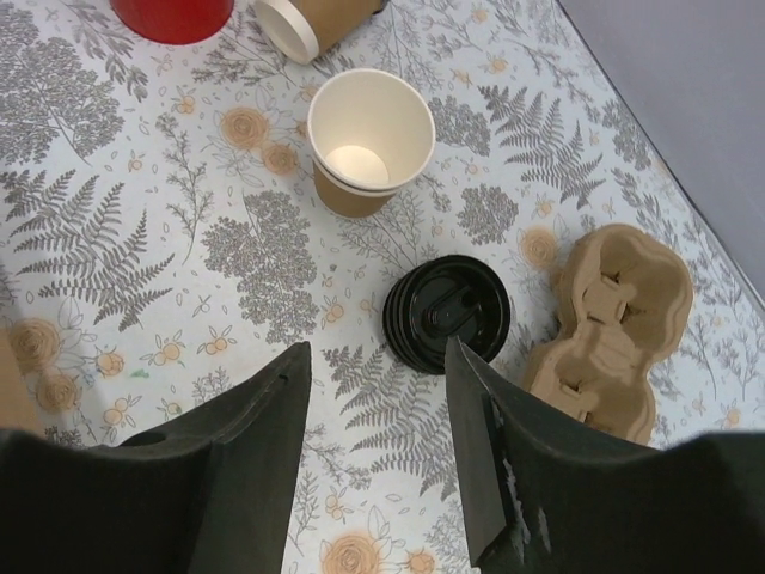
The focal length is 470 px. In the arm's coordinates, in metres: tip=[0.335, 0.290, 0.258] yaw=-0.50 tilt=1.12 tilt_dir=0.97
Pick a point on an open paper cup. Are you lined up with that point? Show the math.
Open paper cup: pixel (368, 136)
Where the gripper would land if lowered straight down: (320, 383)
Error right in the image ≈ 0.028 m
Error up in the image ≈ 0.197 m
Image right, in the arm's axes = (cos(yaw), sin(yaw)) = (cos(-0.50), sin(-0.50)) = (0.878, -0.479)
Image up, in the arm's axes = (-sin(yaw), cos(yaw)) = (0.479, 0.878)
Move = error right × image right + error up × image up = 0.028 × (0.878, -0.479) + 0.197 × (0.479, 0.878) = (0.119, 0.160) m
Goal = tip + move = (0.335, 0.290) + (0.119, 0.160) = (0.454, 0.450) m
Length of the move = √(0.119² + 0.160²) = 0.199 m
Lined up (within 0.02 m)? 0.199 ≥ 0.02, so no
